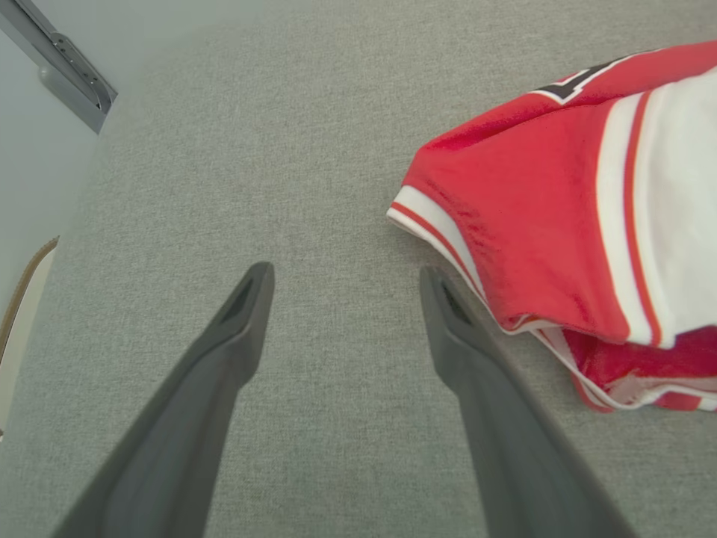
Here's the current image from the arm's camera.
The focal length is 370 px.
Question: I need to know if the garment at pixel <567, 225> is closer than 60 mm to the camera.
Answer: No

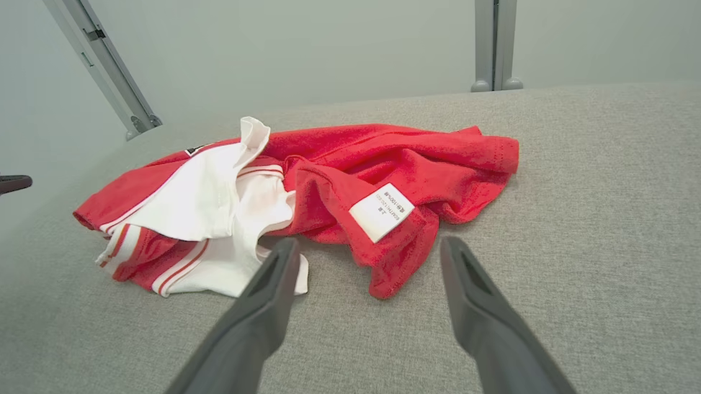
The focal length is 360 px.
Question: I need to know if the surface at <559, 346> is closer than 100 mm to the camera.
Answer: No

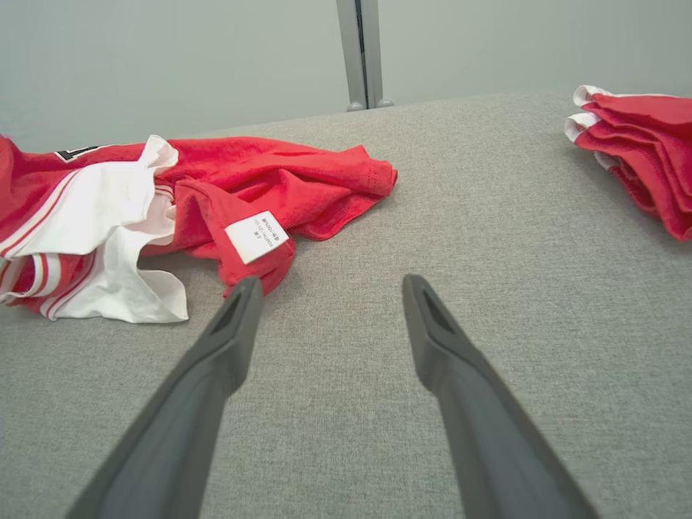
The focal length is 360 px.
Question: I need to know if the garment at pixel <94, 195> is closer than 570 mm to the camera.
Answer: Yes

